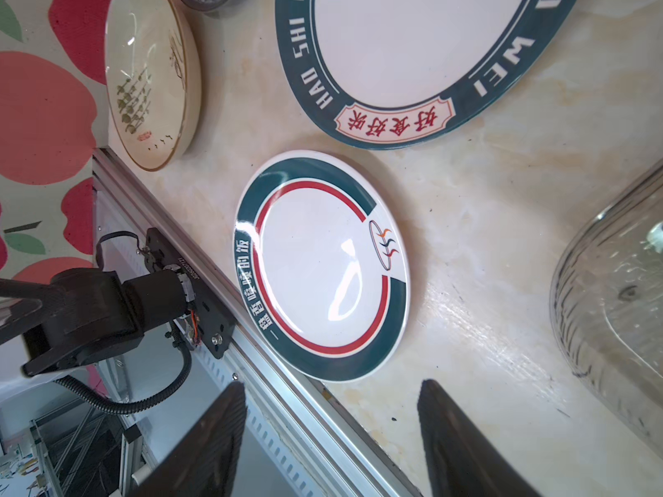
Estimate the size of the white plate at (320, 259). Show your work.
Actual size ≈ 17.8 cm
Edges: (286, 152), (356, 379)
Apparent size = √((356 − 286)² + (379 − 152)²) = 238 px
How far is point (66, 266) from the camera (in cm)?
56.6
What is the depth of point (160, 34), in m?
0.30
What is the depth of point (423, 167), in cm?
18.1
